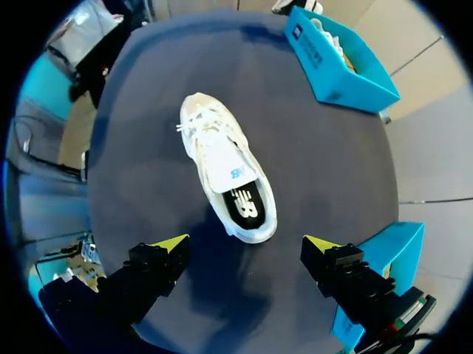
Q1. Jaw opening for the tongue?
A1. 5.2 cm

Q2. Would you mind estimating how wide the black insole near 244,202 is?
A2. 4.7 cm

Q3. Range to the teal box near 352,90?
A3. 27.6 cm

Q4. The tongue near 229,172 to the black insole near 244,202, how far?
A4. 4.4 cm

